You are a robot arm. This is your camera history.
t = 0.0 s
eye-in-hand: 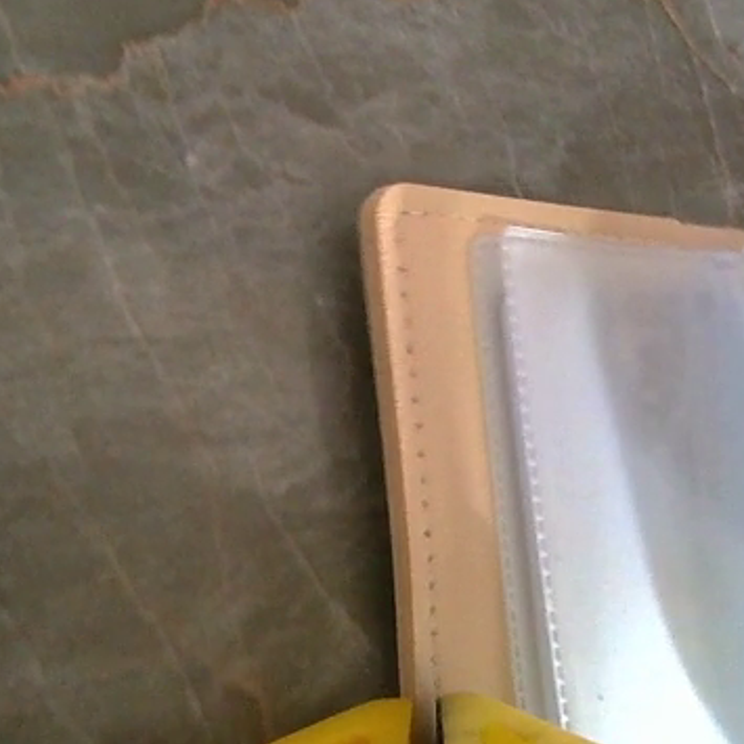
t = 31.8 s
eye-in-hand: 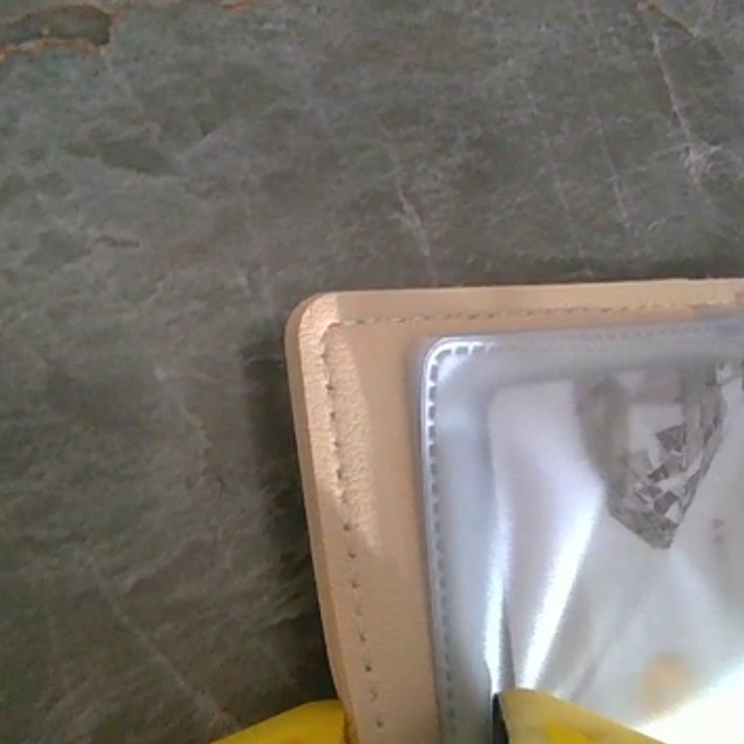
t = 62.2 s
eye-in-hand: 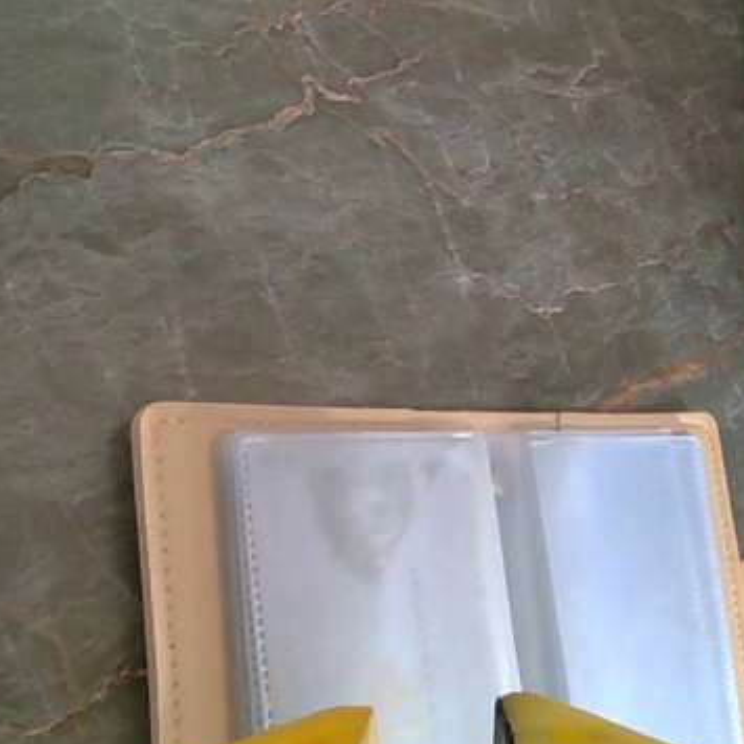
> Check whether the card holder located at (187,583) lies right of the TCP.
No
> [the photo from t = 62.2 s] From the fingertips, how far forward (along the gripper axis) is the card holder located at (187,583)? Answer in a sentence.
Along the tool axis, the card holder located at (187,583) sits beyond the tool tip by 39 millimetres.
